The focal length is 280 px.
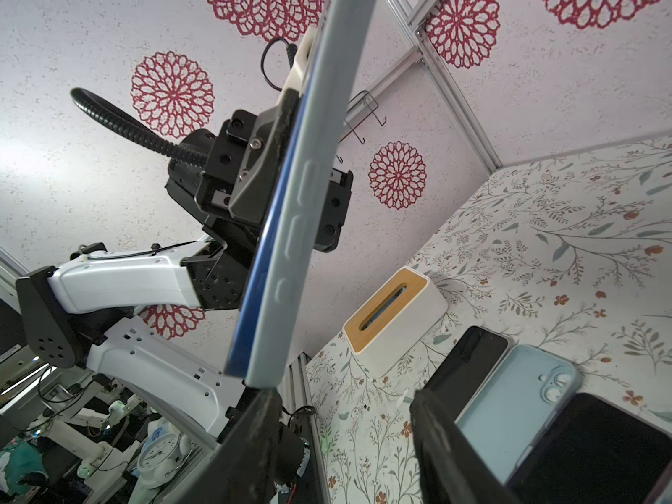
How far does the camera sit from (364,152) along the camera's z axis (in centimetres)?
75.0

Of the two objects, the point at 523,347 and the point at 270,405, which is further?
the point at 523,347

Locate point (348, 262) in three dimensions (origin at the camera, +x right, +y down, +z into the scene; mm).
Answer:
(38, 26, 781)

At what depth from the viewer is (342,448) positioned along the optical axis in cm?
43.0

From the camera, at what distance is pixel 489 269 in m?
0.49

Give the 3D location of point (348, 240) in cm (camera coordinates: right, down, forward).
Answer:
(3.7, -3.0, 77.3)

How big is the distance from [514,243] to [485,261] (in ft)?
0.18

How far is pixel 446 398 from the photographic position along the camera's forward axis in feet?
1.17

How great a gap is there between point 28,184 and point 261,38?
0.58 metres

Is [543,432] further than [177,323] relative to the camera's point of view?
No

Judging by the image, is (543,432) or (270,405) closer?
(270,405)

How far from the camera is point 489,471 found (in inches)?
2.46

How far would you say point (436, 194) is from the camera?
80.9cm

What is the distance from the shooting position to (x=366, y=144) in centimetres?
74.8

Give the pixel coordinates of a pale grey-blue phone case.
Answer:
[308,183]

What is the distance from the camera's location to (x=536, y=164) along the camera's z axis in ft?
2.06

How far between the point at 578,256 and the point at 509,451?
26.3 cm

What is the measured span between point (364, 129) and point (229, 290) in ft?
1.96
